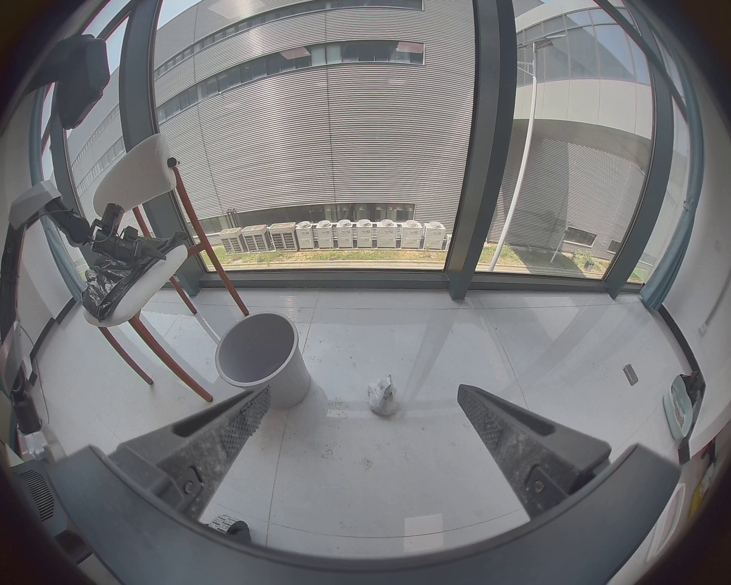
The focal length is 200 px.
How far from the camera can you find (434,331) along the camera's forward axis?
0.767 meters

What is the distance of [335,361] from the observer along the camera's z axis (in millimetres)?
678

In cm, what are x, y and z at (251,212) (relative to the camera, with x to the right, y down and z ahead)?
(-53.2, -38.3, 82.7)

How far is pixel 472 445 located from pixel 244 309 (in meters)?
1.003

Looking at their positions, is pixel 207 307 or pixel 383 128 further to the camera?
pixel 207 307

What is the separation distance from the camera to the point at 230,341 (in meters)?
0.505

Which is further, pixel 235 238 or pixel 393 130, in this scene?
pixel 235 238

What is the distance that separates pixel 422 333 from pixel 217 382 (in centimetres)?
80.5

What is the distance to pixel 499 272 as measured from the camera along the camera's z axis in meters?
0.963

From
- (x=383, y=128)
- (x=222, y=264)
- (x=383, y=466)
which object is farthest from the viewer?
(x=222, y=264)

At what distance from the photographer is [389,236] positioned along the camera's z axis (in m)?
0.886

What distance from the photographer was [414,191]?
0.750 meters

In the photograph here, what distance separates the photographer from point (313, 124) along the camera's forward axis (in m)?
0.593

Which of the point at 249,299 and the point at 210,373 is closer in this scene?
the point at 210,373

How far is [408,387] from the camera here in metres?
0.595

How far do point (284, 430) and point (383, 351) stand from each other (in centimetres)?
42.4

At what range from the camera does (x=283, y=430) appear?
1.611ft

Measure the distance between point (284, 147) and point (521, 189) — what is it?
40.84 inches

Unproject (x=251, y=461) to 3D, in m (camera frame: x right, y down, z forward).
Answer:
(-0.319, 0.479, 0.407)

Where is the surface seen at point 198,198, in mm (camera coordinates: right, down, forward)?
(-836, -475, 763)

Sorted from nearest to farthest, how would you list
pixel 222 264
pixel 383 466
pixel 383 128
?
1. pixel 383 466
2. pixel 383 128
3. pixel 222 264

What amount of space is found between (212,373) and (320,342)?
0.449 m

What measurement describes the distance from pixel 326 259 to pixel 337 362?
52.3 centimetres
